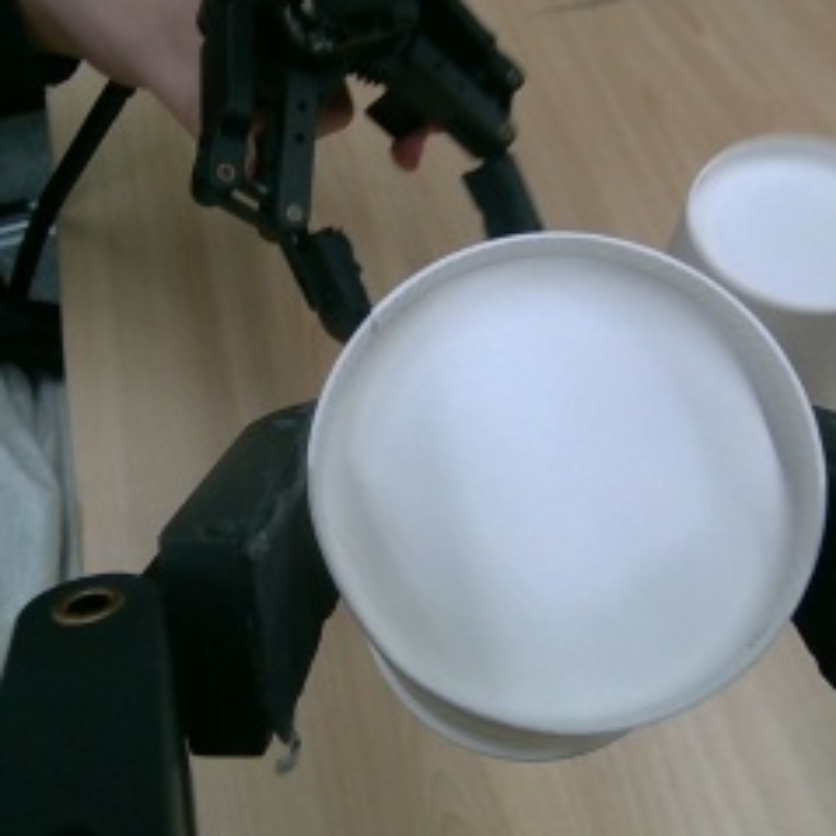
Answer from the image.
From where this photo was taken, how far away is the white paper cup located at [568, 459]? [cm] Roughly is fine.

approximately 8 cm

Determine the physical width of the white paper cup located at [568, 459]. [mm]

approximately 54 mm

